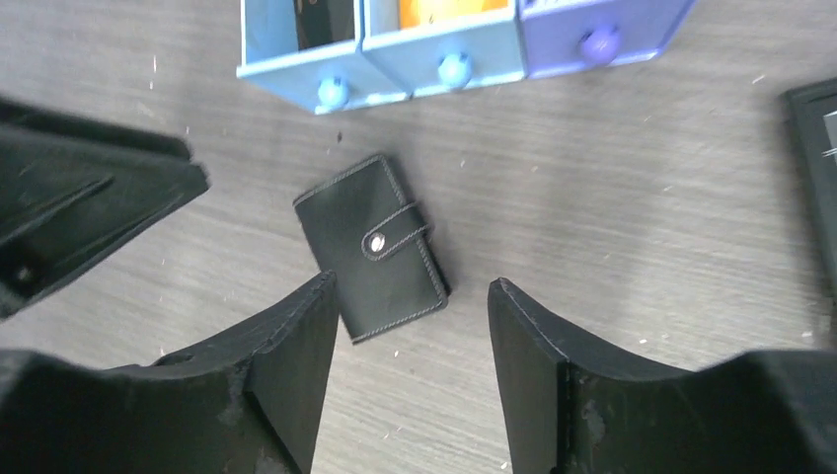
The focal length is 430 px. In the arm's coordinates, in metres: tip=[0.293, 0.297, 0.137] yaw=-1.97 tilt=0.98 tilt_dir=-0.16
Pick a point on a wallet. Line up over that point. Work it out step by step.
Wallet: at (364, 224)
Going straight down, the gripper lands at: (480, 275)
Gap right in the picture ≈ -0.068 m
Gap up in the picture ≈ 0.031 m
Picture right, in the arm's axes = (cos(yaw), sin(yaw)) = (cos(-1.97), sin(-1.97)) = (-0.389, -0.921)
Picture up, in the arm's axes = (-sin(yaw), cos(yaw)) = (0.921, -0.389)
Move = gap right × picture right + gap up × picture up = -0.068 × (-0.389, -0.921) + 0.031 × (0.921, -0.389) = (0.055, 0.051) m
Goal = tip + move = (0.293, 0.297) + (0.055, 0.051) = (0.348, 0.348) m
Length of the move = √(0.055² + 0.051²) = 0.075 m
Lined up before moving (within 0.02 m)? 0.075 ≥ 0.02, so no
